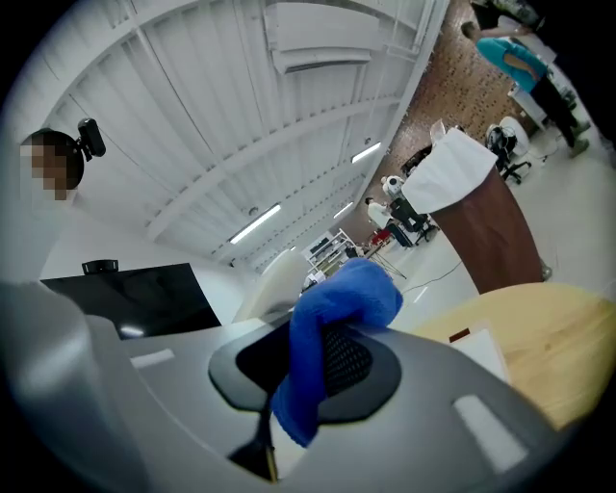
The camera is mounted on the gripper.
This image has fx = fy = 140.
Comparing the cloth at (337, 309) and the spot at (392, 122), the smaller distance from the camera belongs to the cloth at (337, 309).
The cloth at (337, 309) lies at a distance from the spot at (392, 122) of about 496 cm.
From the viewpoint, the spot at (339, 220) is farther than the spot at (224, 213) by approximately 264 cm.
Measured in 3D, the distance from the spot at (224, 213) to the spot at (339, 220) is 374 cm.
Between the spot at (243, 124) and the spot at (292, 320), the distance is 217 cm.
